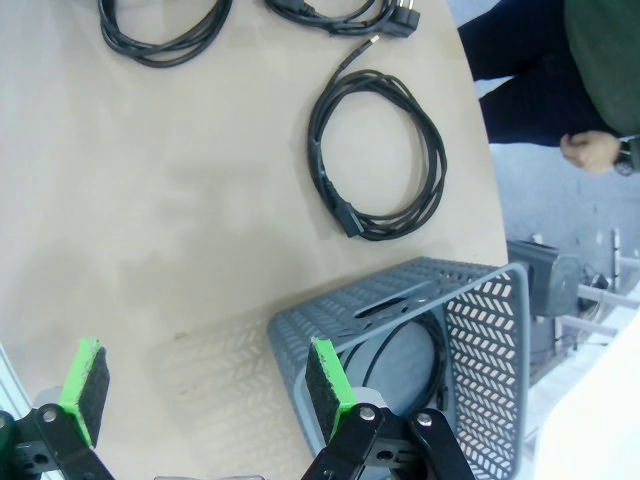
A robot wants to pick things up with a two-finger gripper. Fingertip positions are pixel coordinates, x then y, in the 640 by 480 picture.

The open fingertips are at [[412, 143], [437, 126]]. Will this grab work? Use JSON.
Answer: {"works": true}

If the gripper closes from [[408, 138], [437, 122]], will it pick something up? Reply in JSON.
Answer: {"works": true}

